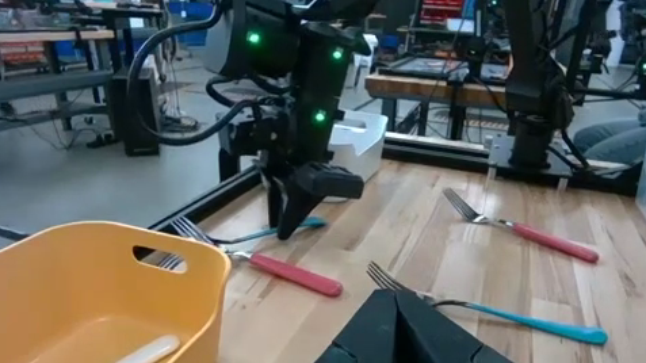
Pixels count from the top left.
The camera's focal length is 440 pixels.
- Tell me whether the jaws would still fall short of the yellow bin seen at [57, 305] once pushed 250 mm along their axis. Answer yes or no.
- No.
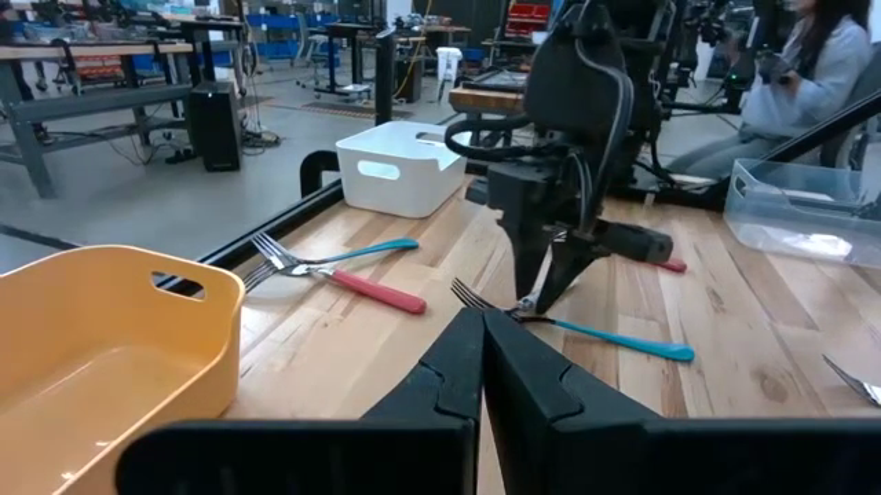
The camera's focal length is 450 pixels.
- Tell me whether the jaws would still fall short of the white bin seen at [402, 171] once pushed 900 mm along their axis. Answer yes or no.
- No.
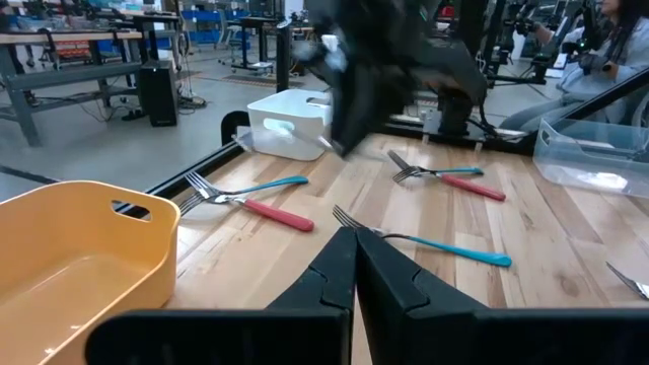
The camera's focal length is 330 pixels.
- Tell me whether the jaws would still fall short of the yellow bin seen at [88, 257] once pushed 110 mm along their axis. Answer yes or no.
- Yes.
